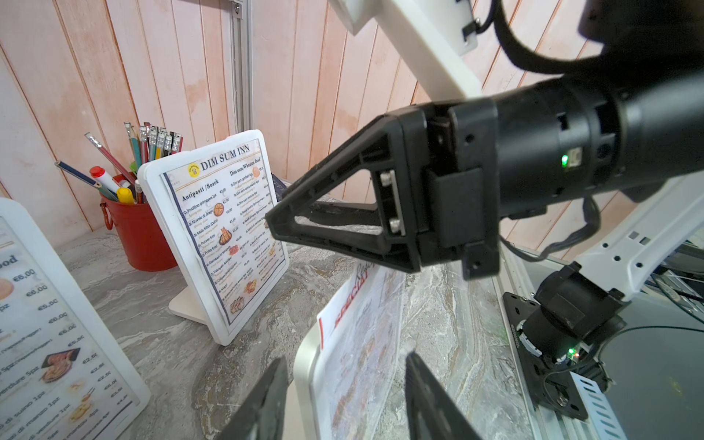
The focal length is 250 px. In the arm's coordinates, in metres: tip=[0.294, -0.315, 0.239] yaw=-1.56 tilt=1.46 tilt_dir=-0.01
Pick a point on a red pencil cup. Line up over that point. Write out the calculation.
Red pencil cup: at (144, 235)
Going straight down, the gripper lands at: (328, 431)
Offset right in the image ≈ -0.263 m
Offset up in the image ≈ 0.229 m
Image right, in the arm's axes = (cos(yaw), sin(yaw)) = (cos(-1.56), sin(-1.56)) = (0.011, -1.000)
Image up, in the arm's axes = (-sin(yaw), cos(yaw)) = (1.000, 0.011)
Move = offset right · image right + offset up · image up = -0.263 · (0.011, -1.000) + 0.229 · (1.000, 0.011) = (0.226, 0.266) m
Goal = tip + move = (0.294, -0.315) + (0.226, 0.266) = (0.520, -0.049) m
Length of the move = √(0.226² + 0.266²) = 0.349 m
Lined up before moving (within 0.02 m)? 0.349 ≥ 0.02, so no
